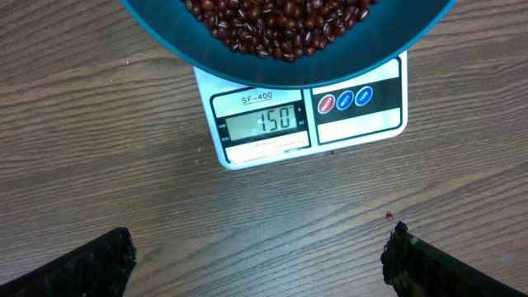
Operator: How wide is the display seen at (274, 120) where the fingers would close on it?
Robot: ~18 mm.
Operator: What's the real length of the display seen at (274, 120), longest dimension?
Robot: ~52 mm.
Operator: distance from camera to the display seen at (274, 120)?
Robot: ~205 mm.
